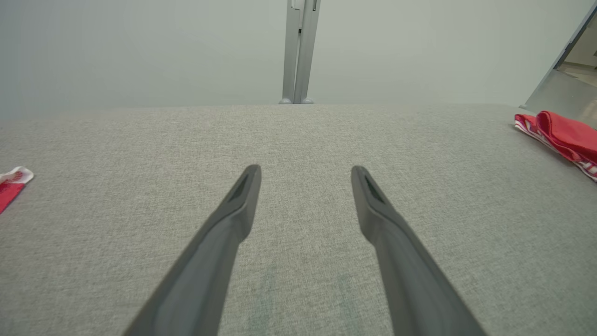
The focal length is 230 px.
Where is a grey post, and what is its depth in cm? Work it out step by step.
Position in the image: (298, 47)
Opposite edges: (284, 50), (313, 52)
Apparent span = sqrt((313 - 284)**2 + (52 - 50)**2) = 29 px
True span ~ 7.6 cm
Depth = focal length * true span / apparent span = 230 * 7.6 / 29 = 60.3 cm
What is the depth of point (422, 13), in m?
0.60
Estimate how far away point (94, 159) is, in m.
0.21
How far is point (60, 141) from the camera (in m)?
0.23
